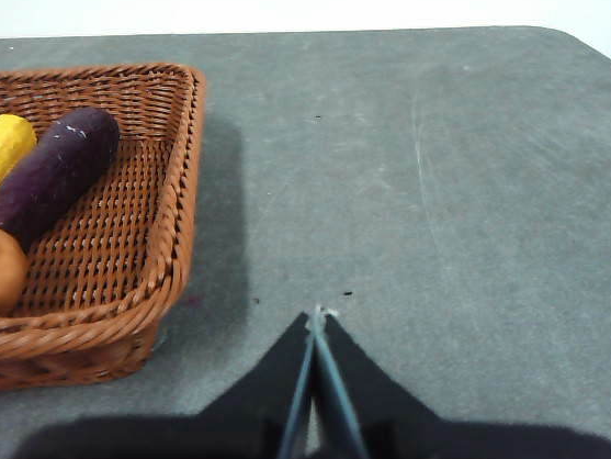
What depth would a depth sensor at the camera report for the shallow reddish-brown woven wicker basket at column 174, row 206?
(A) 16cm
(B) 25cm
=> B
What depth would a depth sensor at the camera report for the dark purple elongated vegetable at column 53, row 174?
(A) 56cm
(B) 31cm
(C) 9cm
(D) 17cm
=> B
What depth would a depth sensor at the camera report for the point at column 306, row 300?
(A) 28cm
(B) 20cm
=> A
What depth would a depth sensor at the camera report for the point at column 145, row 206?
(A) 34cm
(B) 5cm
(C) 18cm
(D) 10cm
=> A
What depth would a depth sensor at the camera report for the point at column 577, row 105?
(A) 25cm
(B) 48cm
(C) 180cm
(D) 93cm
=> B
